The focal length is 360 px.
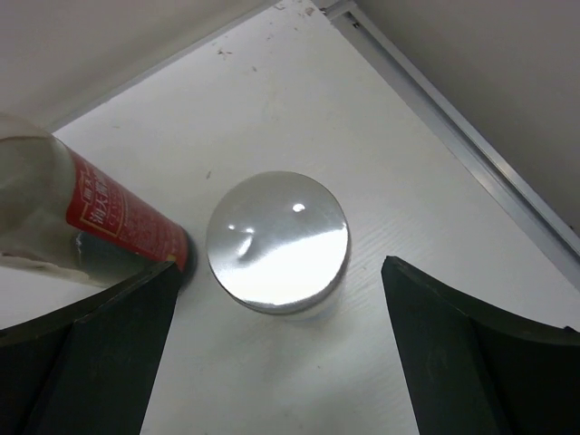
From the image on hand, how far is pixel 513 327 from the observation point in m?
0.073

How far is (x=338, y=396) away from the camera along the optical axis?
25.7 centimetres

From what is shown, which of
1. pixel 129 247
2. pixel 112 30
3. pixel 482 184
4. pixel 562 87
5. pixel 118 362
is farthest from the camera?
pixel 112 30

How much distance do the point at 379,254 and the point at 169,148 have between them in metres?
0.217

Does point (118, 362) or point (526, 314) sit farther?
point (526, 314)

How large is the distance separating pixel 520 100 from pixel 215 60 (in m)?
0.287

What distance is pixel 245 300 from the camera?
0.133 m

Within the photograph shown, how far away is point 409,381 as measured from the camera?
117 mm

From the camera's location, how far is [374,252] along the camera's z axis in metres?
0.287

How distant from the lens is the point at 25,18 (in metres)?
0.298

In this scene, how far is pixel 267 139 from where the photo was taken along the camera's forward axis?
0.331 m

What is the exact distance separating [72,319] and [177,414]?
0.217 metres

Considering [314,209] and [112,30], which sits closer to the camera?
[314,209]

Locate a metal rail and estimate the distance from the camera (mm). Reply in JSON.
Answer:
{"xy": [468, 149], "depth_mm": 312}

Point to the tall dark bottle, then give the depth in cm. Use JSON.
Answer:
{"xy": [86, 227], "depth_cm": 16.7}

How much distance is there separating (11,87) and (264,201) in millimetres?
341

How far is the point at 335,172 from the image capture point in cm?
31.2

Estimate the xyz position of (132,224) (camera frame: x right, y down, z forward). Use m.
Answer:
(-0.090, 0.002, 0.202)

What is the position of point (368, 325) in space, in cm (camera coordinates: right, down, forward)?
(5.8, 8.0, 27.0)
